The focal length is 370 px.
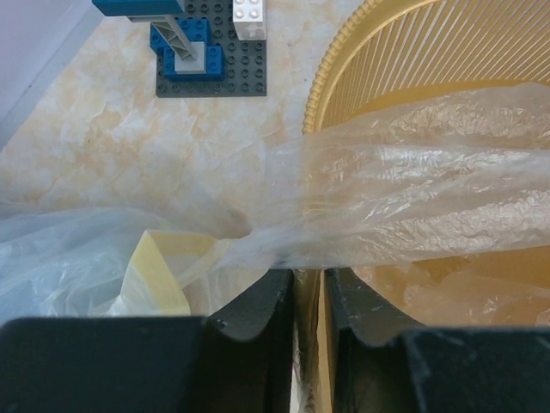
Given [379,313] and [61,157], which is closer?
[379,313]

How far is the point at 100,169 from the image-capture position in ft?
1.48

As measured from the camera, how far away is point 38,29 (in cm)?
45.0

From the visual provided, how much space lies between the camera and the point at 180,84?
0.44m

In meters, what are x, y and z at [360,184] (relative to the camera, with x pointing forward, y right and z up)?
(0.123, 0.029, 0.007)

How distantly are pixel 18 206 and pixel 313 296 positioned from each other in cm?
29.6

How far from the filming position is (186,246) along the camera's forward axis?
0.35m

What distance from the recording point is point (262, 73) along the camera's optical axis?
17.06 inches

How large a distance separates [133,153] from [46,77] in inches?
5.61

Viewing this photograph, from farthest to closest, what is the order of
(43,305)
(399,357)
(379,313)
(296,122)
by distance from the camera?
(296,122) → (43,305) → (379,313) → (399,357)

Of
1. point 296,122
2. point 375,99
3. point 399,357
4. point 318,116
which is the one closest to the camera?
point 399,357

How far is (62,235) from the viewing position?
27.6cm

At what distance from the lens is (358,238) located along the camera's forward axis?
11.5 centimetres

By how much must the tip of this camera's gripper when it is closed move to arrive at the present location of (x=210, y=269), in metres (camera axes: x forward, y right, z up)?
(0.214, -0.076, -0.041)

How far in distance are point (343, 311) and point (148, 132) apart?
0.41m

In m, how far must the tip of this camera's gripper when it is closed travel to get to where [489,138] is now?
0.09

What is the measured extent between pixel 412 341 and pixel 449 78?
0.17 m

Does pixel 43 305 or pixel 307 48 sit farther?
pixel 307 48

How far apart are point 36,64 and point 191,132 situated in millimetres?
203

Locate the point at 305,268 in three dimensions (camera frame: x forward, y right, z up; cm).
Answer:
(11.5, 1.0, -1.9)

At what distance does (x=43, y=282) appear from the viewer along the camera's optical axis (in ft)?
0.84

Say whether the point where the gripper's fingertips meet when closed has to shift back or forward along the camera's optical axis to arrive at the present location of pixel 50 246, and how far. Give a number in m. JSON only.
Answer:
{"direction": "forward", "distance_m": 0.119}

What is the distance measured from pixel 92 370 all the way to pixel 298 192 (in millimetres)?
96

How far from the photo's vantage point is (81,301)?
0.873 ft

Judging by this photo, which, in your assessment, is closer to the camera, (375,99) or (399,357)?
(399,357)

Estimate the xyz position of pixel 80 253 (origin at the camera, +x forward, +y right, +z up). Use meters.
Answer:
(0.268, -0.133, -0.032)

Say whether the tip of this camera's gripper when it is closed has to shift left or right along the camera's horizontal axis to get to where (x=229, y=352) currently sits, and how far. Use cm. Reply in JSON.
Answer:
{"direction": "left", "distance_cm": 2.0}
